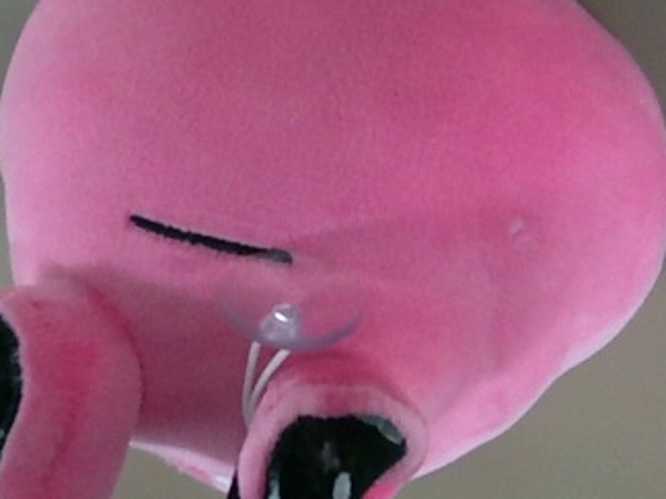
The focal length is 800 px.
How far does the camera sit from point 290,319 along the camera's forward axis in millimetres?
137

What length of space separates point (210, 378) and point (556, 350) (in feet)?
0.240

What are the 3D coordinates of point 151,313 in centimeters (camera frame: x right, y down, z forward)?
(-3.3, 1.1, 14.4)

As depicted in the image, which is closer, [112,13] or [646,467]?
[112,13]

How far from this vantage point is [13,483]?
0.118 m

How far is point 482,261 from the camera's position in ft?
0.484

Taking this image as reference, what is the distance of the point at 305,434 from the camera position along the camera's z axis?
0.375ft

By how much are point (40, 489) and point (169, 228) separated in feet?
0.157

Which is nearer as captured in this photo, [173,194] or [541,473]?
[173,194]

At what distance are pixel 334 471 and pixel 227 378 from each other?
0.037m

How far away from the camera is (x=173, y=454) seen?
0.156 meters

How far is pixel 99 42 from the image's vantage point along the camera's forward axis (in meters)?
0.161

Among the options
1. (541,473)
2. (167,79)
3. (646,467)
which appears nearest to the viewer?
(167,79)

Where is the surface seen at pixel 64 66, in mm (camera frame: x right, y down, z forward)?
(-55, -38, 162)

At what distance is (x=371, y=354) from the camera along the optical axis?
0.137 metres

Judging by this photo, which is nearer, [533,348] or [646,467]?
[533,348]

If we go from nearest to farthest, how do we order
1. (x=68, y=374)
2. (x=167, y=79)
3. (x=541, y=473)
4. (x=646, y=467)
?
(x=68, y=374), (x=167, y=79), (x=646, y=467), (x=541, y=473)

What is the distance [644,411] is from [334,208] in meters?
0.259

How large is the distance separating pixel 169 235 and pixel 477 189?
5.7cm

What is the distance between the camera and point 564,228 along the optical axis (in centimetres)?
15.6

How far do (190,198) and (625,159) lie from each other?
9.0 cm

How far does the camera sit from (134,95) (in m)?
0.152

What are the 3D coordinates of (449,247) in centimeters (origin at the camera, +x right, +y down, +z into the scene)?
(2.1, 0.0, 14.4)
